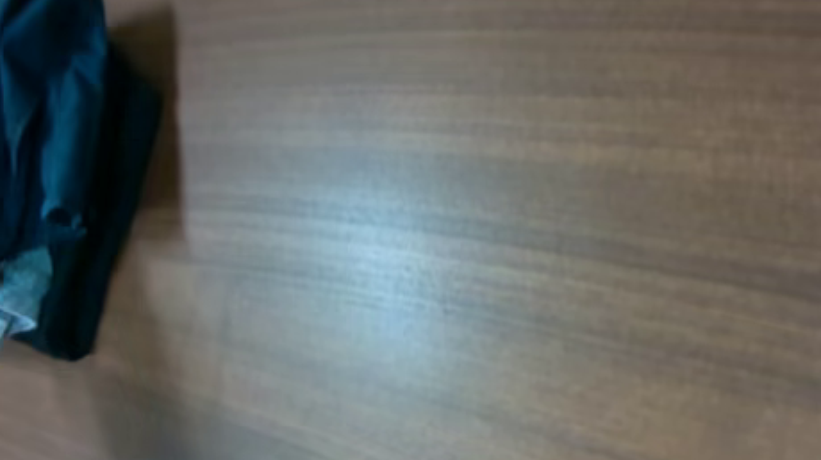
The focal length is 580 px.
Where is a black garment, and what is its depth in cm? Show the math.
Position in the image: (61, 337)
Edges: (50, 355), (141, 79)
Size in the image = √((141 − 50)² + (355 − 79)²) = 291 px
Physical size ≈ 24.1 cm
Depth = focal length × physical size / size in the image = 580 × 24.1 / 291 = 48.0 cm
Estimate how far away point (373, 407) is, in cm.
36.6
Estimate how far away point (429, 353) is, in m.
0.355
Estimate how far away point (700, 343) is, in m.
0.290
